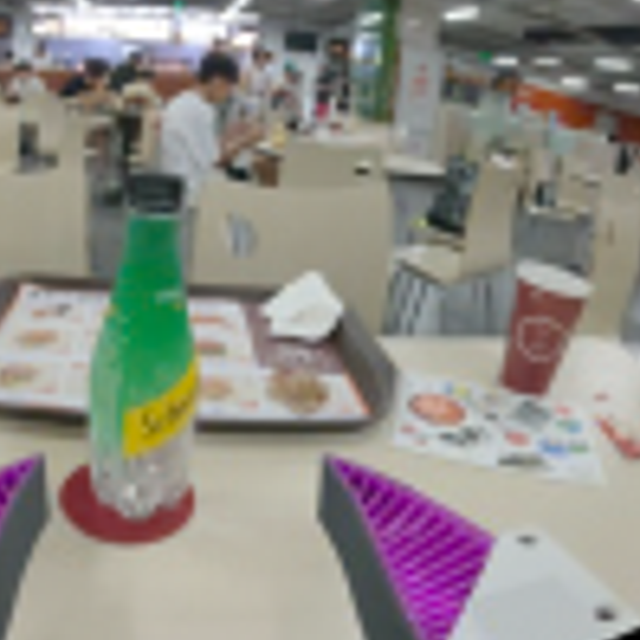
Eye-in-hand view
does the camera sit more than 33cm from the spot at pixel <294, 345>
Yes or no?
Yes
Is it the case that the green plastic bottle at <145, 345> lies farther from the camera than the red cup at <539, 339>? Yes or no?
No
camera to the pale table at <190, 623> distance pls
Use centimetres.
Around 26.8cm
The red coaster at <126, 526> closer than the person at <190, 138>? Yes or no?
Yes
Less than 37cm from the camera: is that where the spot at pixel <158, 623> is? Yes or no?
Yes
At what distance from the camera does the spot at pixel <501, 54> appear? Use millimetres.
Around 7352mm
